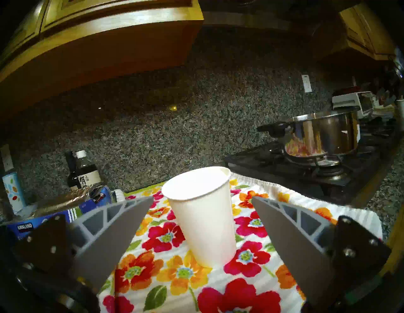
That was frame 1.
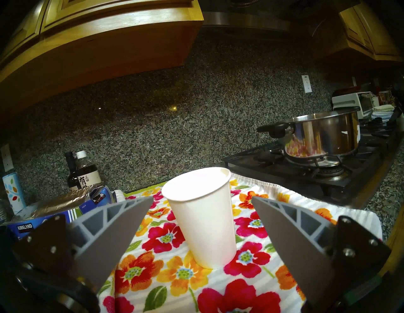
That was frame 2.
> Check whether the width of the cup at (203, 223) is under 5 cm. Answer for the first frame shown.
no
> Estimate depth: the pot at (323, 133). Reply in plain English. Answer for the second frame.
As far as I can tell, the pot at (323, 133) is 27.3 cm from the camera.
